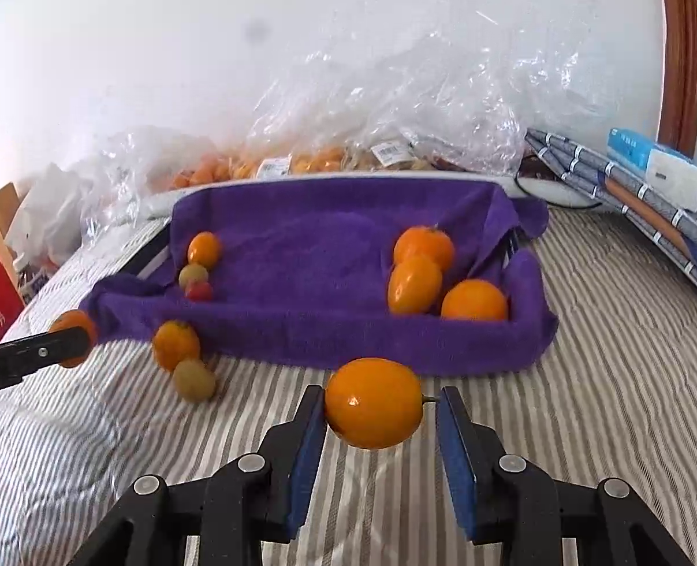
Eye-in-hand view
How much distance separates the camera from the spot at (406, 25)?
399 mm.
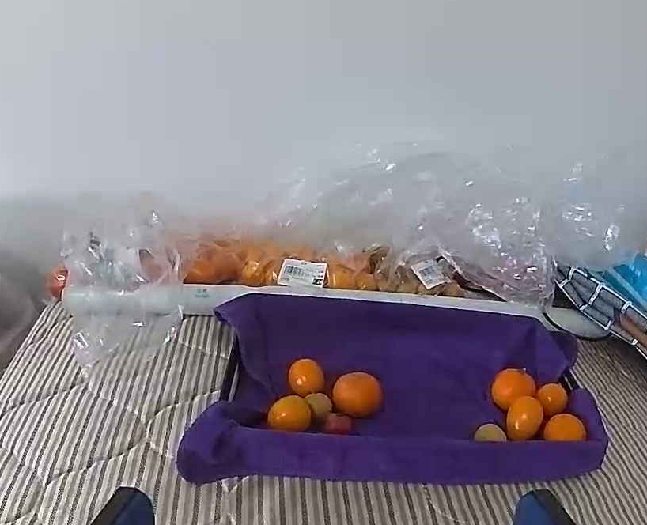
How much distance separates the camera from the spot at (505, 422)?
394 mm.
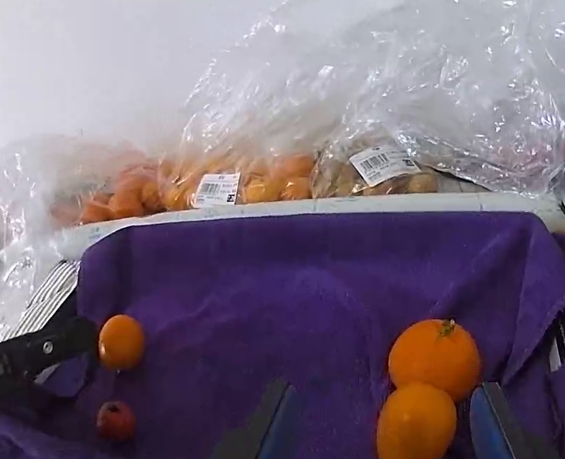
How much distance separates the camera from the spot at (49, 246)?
409 mm.
